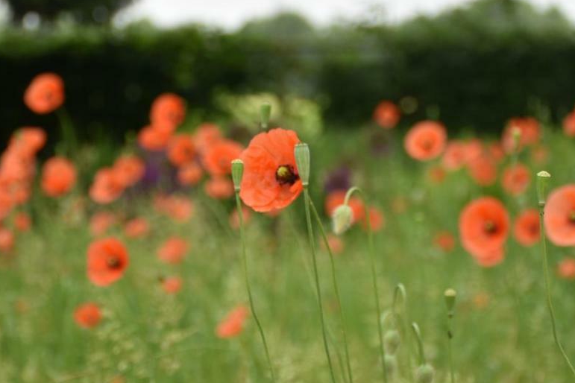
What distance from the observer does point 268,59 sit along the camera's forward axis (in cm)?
1009

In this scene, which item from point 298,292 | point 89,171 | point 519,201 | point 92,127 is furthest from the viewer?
point 92,127

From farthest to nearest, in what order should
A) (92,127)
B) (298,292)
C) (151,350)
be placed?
(92,127)
(298,292)
(151,350)

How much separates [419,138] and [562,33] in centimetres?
913

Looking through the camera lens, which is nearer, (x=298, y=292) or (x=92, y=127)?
(x=298, y=292)

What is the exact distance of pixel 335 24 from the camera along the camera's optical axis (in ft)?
35.5

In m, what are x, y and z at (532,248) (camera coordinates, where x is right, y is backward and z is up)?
(0.87, -3.12, -0.20)

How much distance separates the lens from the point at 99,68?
390 inches

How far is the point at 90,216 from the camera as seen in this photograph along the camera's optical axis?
17.5 ft

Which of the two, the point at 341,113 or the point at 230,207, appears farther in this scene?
the point at 341,113

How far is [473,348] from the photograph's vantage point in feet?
8.11

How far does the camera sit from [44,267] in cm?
341

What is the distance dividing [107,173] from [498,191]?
9.43 ft

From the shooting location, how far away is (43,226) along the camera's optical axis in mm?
4112

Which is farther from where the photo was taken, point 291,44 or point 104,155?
point 291,44

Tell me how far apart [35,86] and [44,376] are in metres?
0.99

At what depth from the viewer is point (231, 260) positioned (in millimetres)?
3354

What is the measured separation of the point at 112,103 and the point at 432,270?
7230 mm

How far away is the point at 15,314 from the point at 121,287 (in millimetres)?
391

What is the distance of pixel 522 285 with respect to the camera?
8.47 feet

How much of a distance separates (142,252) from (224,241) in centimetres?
45

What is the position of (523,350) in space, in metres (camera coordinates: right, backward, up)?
(0.67, -2.48, -0.45)

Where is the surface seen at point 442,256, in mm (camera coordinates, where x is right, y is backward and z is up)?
(606, -3415, -255)
